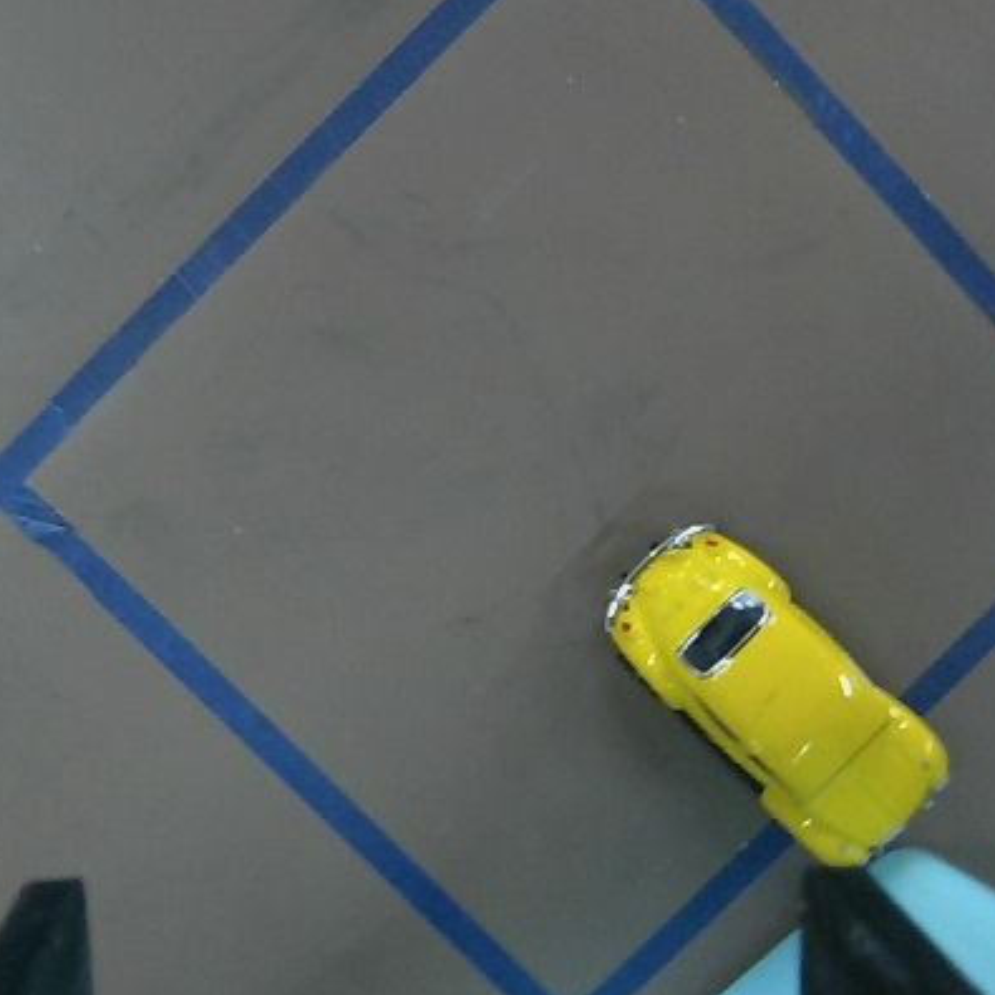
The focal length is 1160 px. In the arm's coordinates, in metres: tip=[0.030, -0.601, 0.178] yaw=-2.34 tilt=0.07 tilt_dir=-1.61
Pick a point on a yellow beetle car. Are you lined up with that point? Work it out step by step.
Yellow beetle car: at (845, 764)
Where the gripper would land: (361, 650)
Gap right in the picture ≈ 0.128 m
Gap up in the picture ≈ -0.028 m
Picture right, in the arm's axes = (cos(yaw), sin(yaw)) = (cos(-2.34), sin(-2.34)) = (-0.696, -0.718)
Picture up, in the arm's axes = (-sin(yaw), cos(yaw)) = (0.718, -0.696)
Move = gap right * picture right + gap up * picture up = 0.128 * (-0.696, -0.718) + (-0.028) * (0.718, -0.696) = (-0.109, -0.072) m
Target = tip + move = (0.030, -0.601) + (-0.109, -0.072) = (-0.079, -0.673) m
Length of the move = sqrt((-0.109)^2 + (-0.072)^2) = 0.131 m
Lined up (within 0.02 m)? 0.131 >= 0.02, so no
